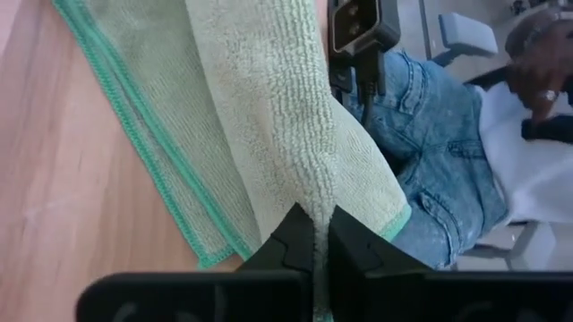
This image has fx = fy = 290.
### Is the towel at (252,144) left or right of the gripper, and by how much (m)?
0.027 meters to the left.

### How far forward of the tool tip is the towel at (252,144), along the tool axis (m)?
Approx. 0.034 meters.

